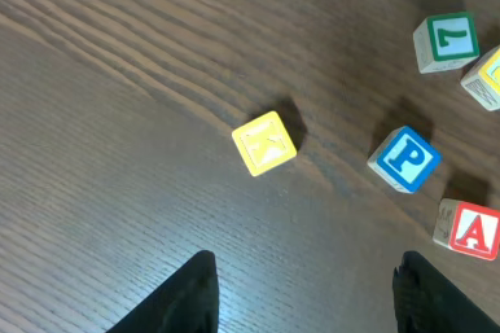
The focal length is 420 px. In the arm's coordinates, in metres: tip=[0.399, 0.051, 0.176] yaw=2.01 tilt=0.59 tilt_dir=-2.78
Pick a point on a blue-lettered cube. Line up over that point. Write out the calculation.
Blue-lettered cube: at (446, 42)
Spot straight below the gripper: (286, 216)
Error right in the image ≈ 0.097 m
Error up in the image ≈ 0.109 m
Image right, in the arm's axes = (cos(yaw), sin(yaw)) = (cos(2.01), sin(2.01)) = (-0.425, 0.905)
Image up, in the arm's axes = (-sin(yaw), cos(yaw)) = (-0.905, -0.425)
Move = error right × image right + error up × image up = 0.097 × (-0.425, 0.905) + 0.109 × (-0.905, -0.425) = (-0.140, 0.041) m
Goal = tip + move = (0.399, 0.051) + (-0.140, 0.041) = (0.259, 0.092) m
Length of the move = √((-0.140)² + 0.041²) = 0.146 m
Already lined up (within 0.02 m)? 0.146 ≥ 0.02, so no
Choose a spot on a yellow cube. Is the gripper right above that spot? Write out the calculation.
Yellow cube: at (267, 150)
Spot straight below the gripper: (286, 216)
Error right in the image ≈ -0.012 m
Error up in the image ≈ 0.041 m
Image right, in the arm's axes = (cos(yaw), sin(yaw)) = (cos(2.01), sin(2.01)) = (-0.425, 0.905)
Image up, in the arm's axes = (-sin(yaw), cos(yaw)) = (-0.905, -0.425)
Move = error right × image right + error up × image up = -0.012 × (-0.425, 0.905) + 0.041 × (-0.905, -0.425) = (-0.032, -0.028) m
Goal = tip + move = (0.399, 0.051) + (-0.032, -0.028) = (0.367, 0.023) m
Length of the move = √((-0.032)² + (-0.028)²) = 0.043 m
Lined up (within 0.02 m)? 0.043 ≥ 0.02, so no
